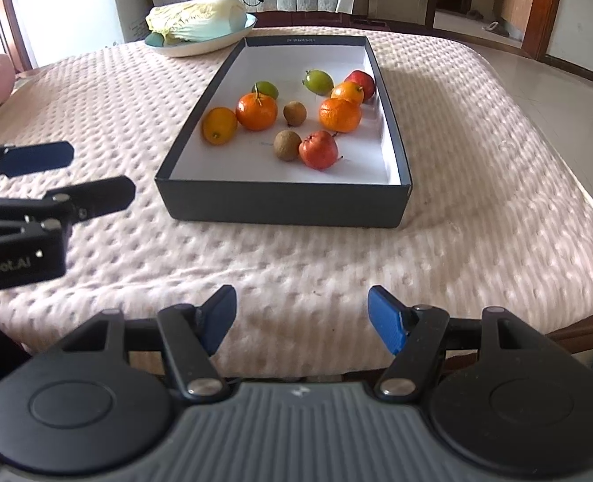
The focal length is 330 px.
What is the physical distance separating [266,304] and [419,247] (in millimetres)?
108

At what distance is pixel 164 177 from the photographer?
0.726 ft

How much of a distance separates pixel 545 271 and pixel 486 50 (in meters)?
2.393

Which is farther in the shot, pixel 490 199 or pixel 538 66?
pixel 538 66

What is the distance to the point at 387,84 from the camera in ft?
1.205

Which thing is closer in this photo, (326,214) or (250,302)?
(250,302)

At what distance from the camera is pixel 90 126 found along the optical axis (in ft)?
1.126

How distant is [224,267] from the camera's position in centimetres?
21.2

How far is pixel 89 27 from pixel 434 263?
2.147m

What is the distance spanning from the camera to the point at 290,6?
144.9 cm

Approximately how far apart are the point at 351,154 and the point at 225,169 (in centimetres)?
11.0

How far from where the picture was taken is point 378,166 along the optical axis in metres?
0.269

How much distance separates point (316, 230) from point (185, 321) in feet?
0.507

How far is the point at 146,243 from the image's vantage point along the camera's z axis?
227 millimetres

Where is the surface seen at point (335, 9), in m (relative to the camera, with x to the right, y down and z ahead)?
(0.208, -1.225, 1.432)

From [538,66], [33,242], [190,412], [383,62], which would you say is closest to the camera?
[190,412]

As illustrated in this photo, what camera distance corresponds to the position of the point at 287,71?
38.3 centimetres

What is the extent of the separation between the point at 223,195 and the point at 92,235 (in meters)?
0.124

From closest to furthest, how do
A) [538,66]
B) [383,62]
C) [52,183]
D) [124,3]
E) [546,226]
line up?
1. [546,226]
2. [52,183]
3. [383,62]
4. [124,3]
5. [538,66]

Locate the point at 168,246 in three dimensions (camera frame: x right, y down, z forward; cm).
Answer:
(-9.2, 0.5, 22.6)

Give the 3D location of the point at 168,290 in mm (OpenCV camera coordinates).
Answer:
(-80, 32, 196)

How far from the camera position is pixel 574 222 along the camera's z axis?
0.696 feet
